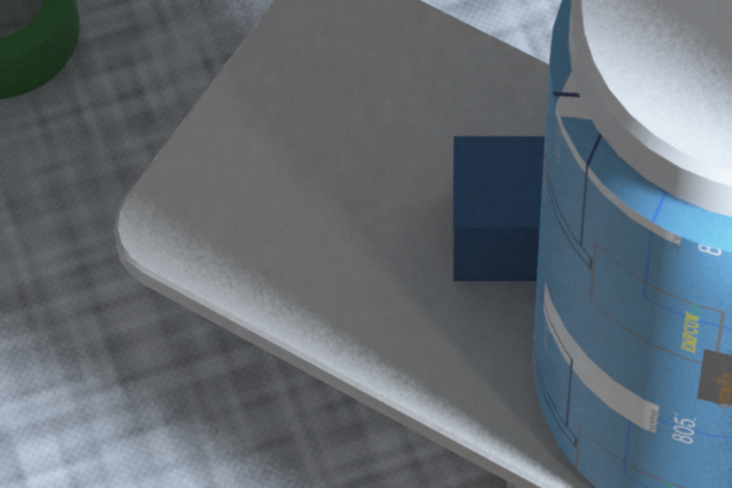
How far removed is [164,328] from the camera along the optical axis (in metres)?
0.900

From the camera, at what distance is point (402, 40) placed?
831 mm

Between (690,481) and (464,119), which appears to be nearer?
(690,481)

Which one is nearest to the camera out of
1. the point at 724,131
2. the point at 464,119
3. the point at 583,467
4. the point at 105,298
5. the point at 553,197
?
the point at 724,131

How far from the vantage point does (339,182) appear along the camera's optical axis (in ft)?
2.658

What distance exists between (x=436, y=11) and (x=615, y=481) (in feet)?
0.471

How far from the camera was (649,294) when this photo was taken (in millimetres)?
674

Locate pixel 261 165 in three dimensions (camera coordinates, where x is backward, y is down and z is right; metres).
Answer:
(-0.813, -0.019, -0.025)

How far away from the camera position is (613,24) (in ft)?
2.133

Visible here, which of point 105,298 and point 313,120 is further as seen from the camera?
point 105,298

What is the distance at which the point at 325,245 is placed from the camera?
801 mm

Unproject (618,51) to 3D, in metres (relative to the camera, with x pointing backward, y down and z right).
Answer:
(-0.647, -0.037, 0.049)

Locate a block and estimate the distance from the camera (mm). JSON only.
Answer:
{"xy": [496, 207], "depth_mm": 777}

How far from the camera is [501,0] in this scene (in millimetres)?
951

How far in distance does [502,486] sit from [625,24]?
0.248 m

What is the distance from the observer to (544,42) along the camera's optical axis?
944mm

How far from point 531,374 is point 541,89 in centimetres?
7.9

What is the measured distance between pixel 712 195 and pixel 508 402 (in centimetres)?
15.2
